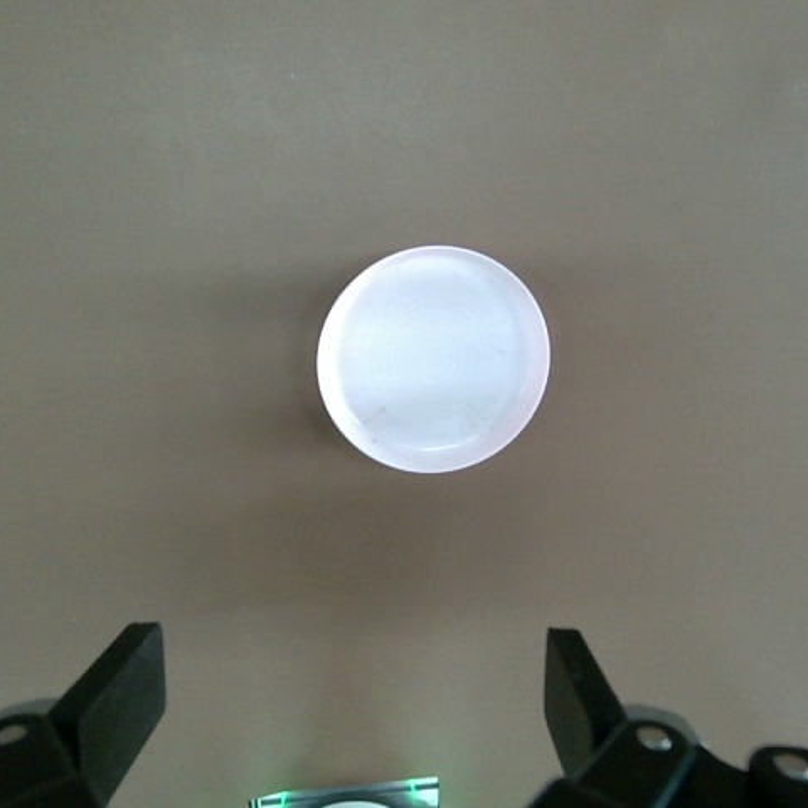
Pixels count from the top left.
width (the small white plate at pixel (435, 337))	18.3 centimeters.
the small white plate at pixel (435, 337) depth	52.5 centimeters.
